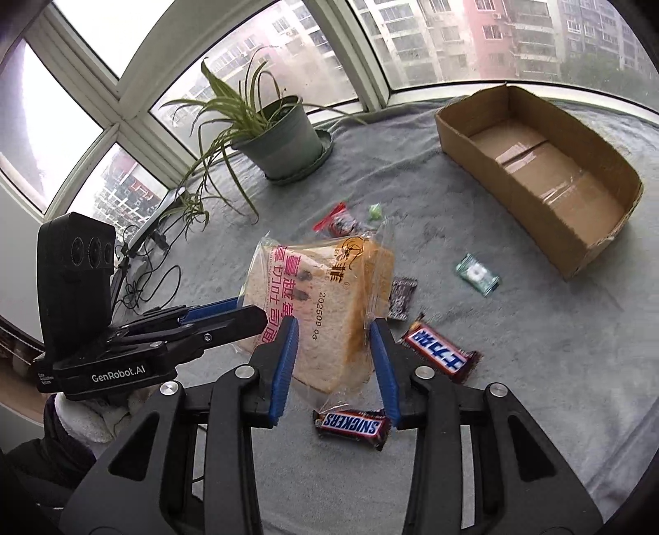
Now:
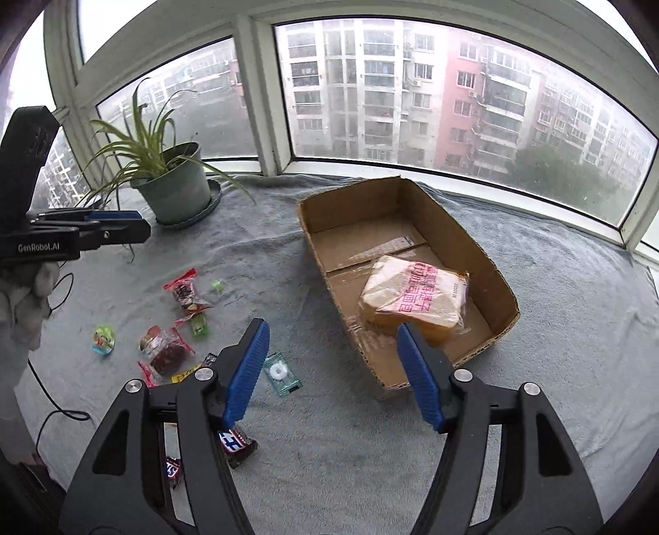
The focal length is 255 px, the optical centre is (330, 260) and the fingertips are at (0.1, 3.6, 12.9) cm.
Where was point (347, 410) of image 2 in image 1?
[546, 296]
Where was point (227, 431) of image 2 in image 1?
[446, 350]
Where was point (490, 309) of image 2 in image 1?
[617, 188]
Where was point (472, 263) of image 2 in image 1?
[593, 149]
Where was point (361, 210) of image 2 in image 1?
[484, 118]
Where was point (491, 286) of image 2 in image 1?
[613, 167]
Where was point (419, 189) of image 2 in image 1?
[527, 92]
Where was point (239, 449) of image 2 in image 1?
[461, 366]
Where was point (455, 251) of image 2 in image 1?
[575, 143]
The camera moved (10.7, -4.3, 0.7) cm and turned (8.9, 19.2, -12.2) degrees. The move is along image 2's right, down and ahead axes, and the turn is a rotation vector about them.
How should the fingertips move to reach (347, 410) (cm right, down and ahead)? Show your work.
Match in image 1: (546, 296)
Lens distortion: too large to triangulate
Estimated depth ~ 21.0 cm
Right of the camera ~ 1.5 cm
Down from the camera ~ 14.2 cm
Offset = (right, down, depth) - fingertips = (1.5, 14.2, 21.0) - (0.1, 3.6, 12.9) = (1.4, 10.6, 8.1) cm
If I closed now, would that point be between the fingertips? no
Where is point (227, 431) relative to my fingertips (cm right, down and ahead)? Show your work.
Match in image 1: (446, 350)
Lens distortion: too large to triangulate
Estimated depth ~ 18.2 cm
Right of the camera ~ -9.6 cm
Down from the camera ~ 15.9 cm
Offset = (right, down, depth) - fingertips = (-9.6, 15.9, 18.2) - (0.1, 3.6, 12.9) = (-9.7, 12.3, 5.3) cm
If I closed now, would that point be between the fingertips? no
